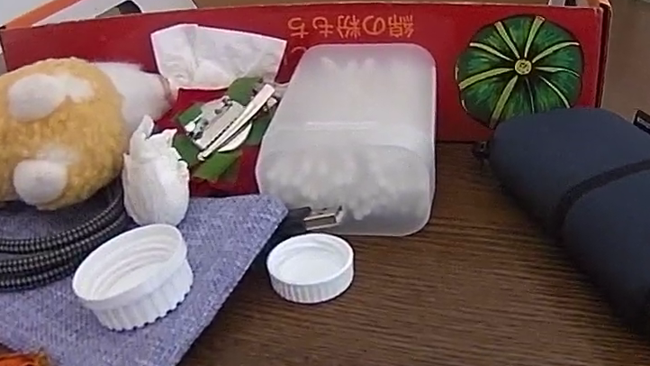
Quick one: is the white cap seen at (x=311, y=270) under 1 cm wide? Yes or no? No.
